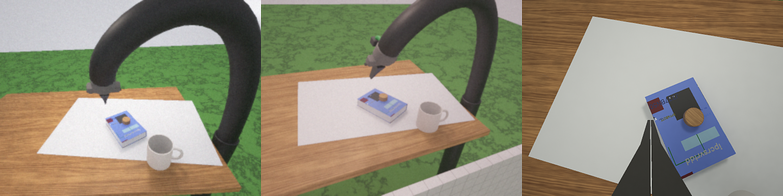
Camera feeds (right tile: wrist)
Is the book at column 684, row 137 leftward or rightward of the gripper? right
Is the cylinder at column 693, row 117 leftward or rightward of the gripper? right
